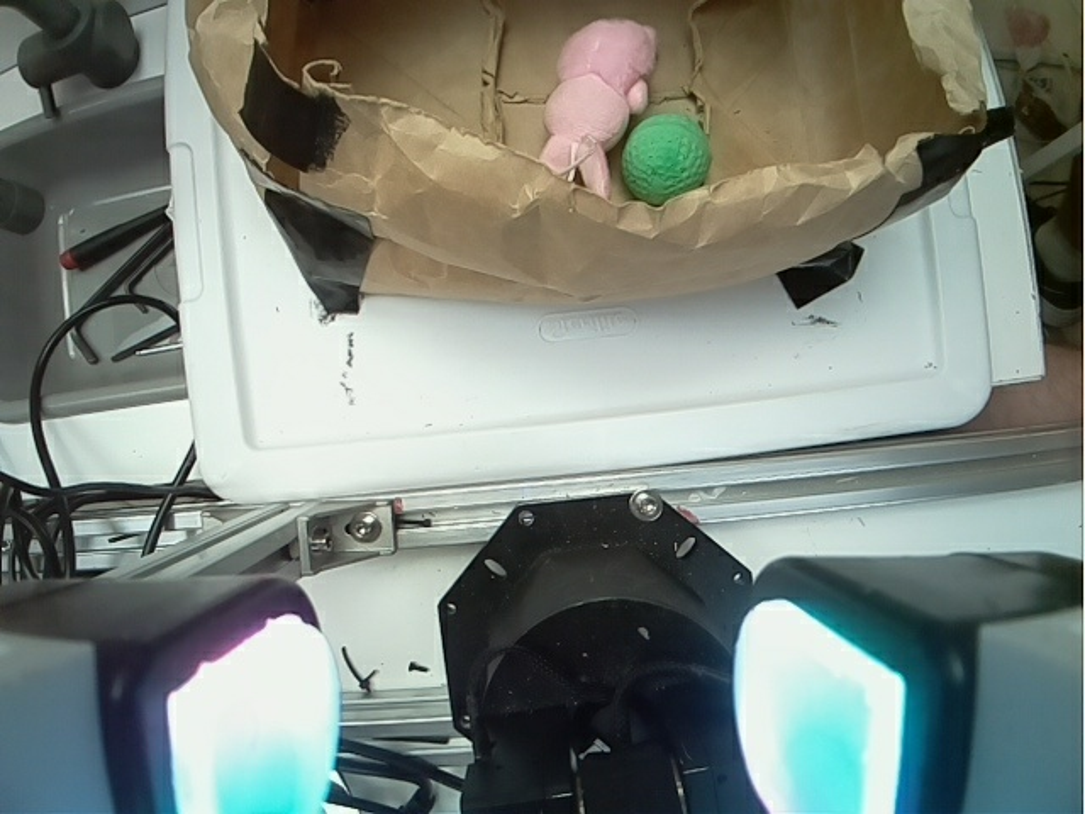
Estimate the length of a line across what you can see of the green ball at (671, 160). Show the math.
Actual span ~ 3.9 cm
Edges: (623, 160), (709, 160)
Span in the image = 709 - 623 = 86 px
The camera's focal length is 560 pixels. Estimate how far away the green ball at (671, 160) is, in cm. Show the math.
Distance = focal length * actual span / span in the image = 560 * 3.9 / 86 = 25.4 cm
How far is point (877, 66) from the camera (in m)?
0.227
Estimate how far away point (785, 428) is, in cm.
27.8
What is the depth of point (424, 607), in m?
0.314
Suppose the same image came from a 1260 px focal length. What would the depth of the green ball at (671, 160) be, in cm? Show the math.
Distance = focal length * actual span / span in the image = 1260 * 3.9 / 86 = 57.1 cm
